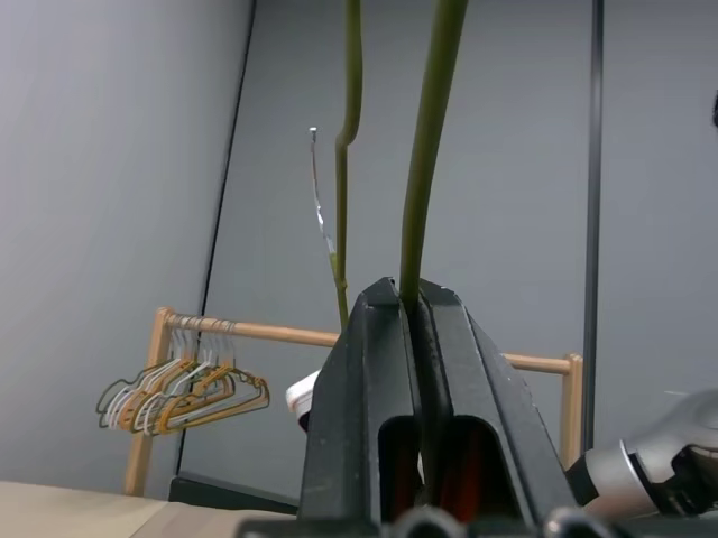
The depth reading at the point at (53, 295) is 89.2 centimetres.
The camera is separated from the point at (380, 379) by 6.5 centimetres.
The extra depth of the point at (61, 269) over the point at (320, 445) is 84.4 centimetres.
